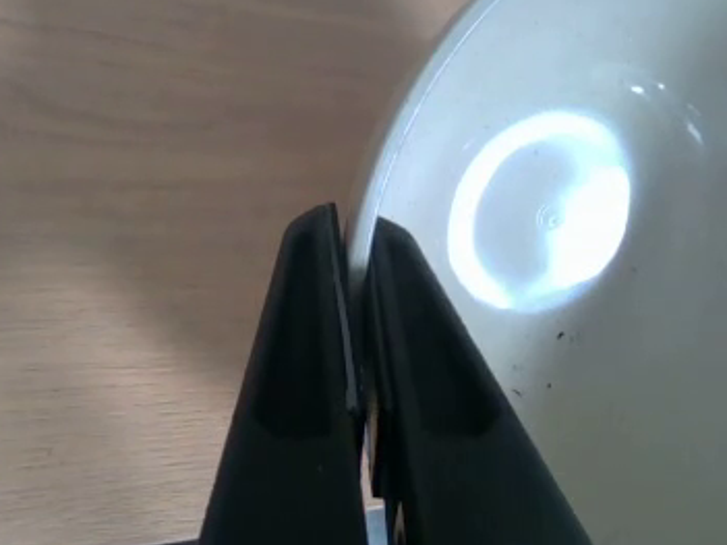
**Question:** depth from camera for the bowl at (674,299)
Answer in a sentence.
**Answer:** From where the picture was taken, the bowl at (674,299) is about 178 mm away.

**Question:** Estimate the distance between the camera and the surface at (272,94). Answer in a sentence.
**Answer:** The surface at (272,94) is at a depth of 202 mm.

**Question:** Let me know the depth of the surface at (554,108). Answer in a sentence.
**Answer:** Relative to the camera, the surface at (554,108) sits at a depth of 157 mm.

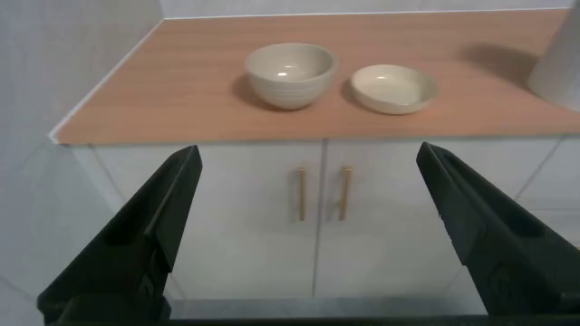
**Question:** depth from camera for the surface at (248,137)
Answer in a sentence.
**Answer:** From where the picture was taken, the surface at (248,137) is about 437 mm away.

**Question:** Estimate the distance between the camera and the surface at (121,110). Answer in a sentence.
**Answer:** The surface at (121,110) is at a depth of 485 mm.

**Question:** Let me know the depth of the surface at (294,56). Answer in a sentence.
**Answer:** Relative to the camera, the surface at (294,56) sits at a depth of 511 mm.

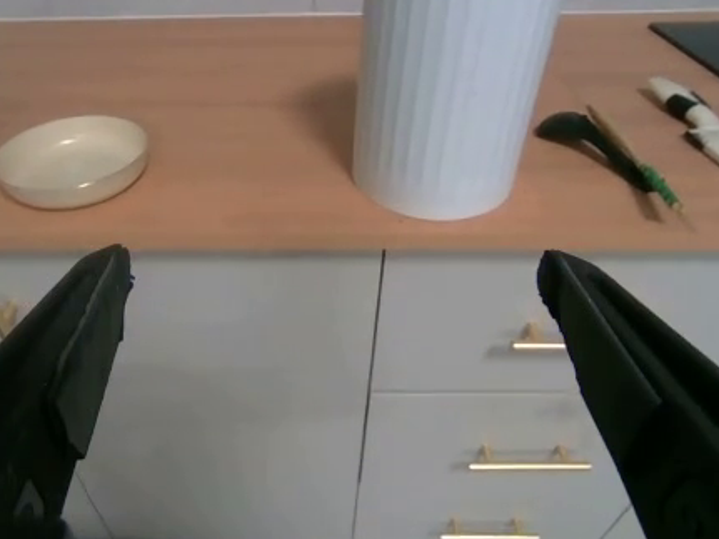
**Question:** depth from camera for the white ribbed utensil holder at (456,87)
Answer in a sentence.
**Answer:** From where the picture was taken, the white ribbed utensil holder at (456,87) is about 384 mm away.

**Question:** Estimate the distance between the camera and the shallow cream dish at (70,159). Answer in a sentence.
**Answer:** The shallow cream dish at (70,159) is at a depth of 488 mm.

**Question:** Let me know the depth of the surface at (30,259). Answer in a sentence.
**Answer:** Relative to the camera, the surface at (30,259) sits at a depth of 443 mm.

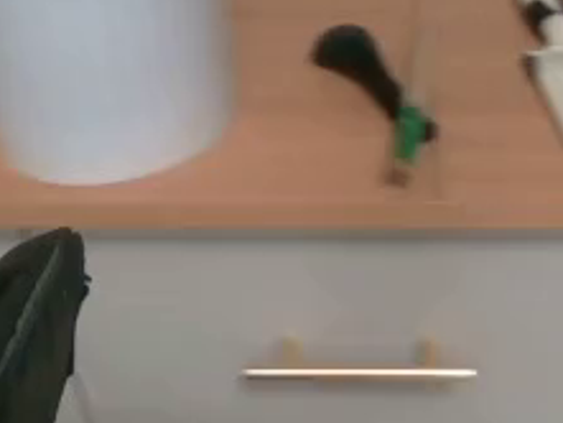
**Question:** depth from camera for the surface at (243,411)
Answer in a sentence.
**Answer:** From where the picture was taken, the surface at (243,411) is about 580 mm away.

**Question:** Estimate the distance between the camera and the surface at (327,136). Answer in a sentence.
**Answer:** The surface at (327,136) is at a depth of 499 mm.

**Question:** Let me know the depth of the surface at (332,414). Answer in a sentence.
**Answer:** Relative to the camera, the surface at (332,414) sits at a depth of 577 mm.

